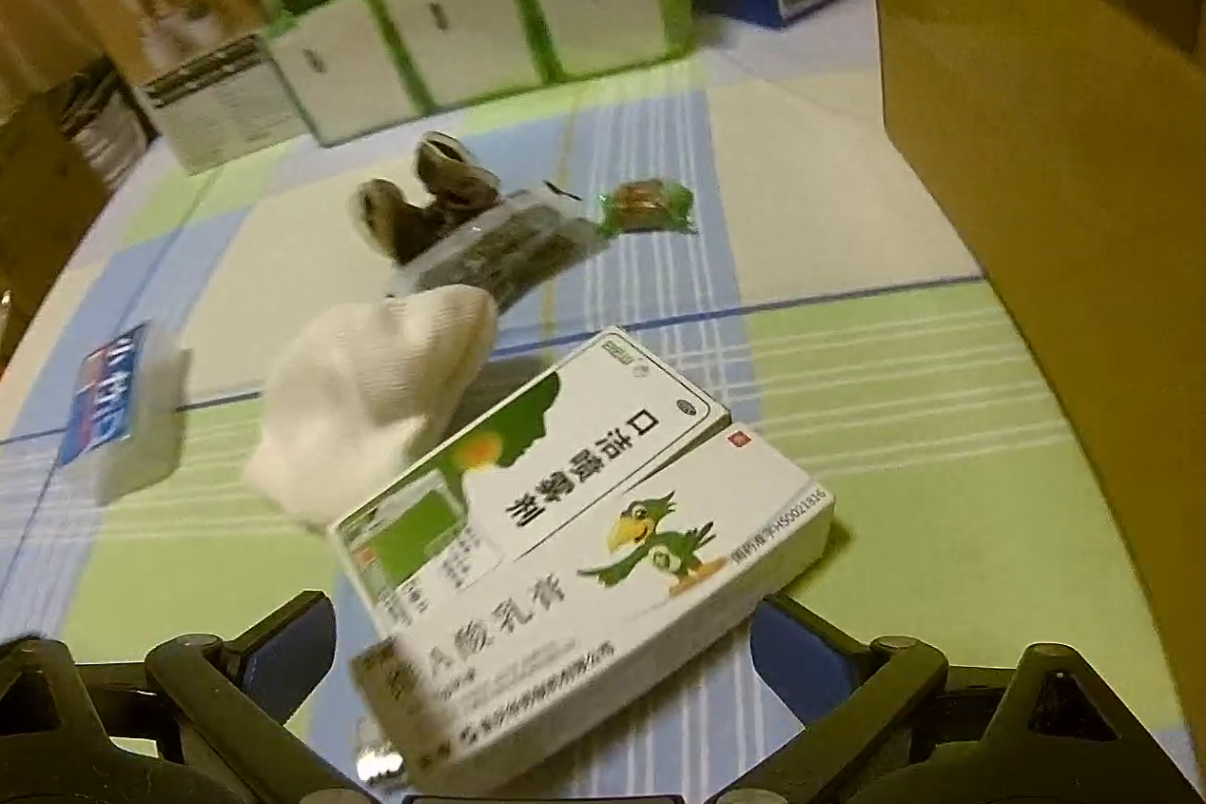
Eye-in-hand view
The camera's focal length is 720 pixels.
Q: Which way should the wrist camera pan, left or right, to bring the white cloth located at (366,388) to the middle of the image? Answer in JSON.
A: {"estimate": "left"}
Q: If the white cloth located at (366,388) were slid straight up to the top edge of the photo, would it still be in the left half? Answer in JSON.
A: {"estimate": "yes"}
